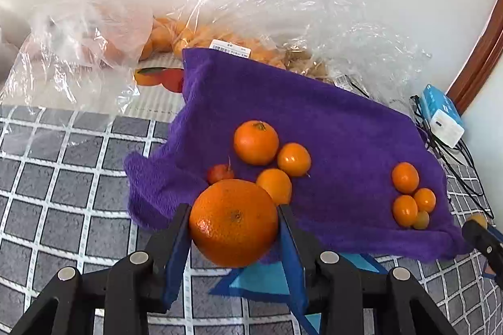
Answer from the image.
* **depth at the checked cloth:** 16.5 cm
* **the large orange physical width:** 3.9 cm
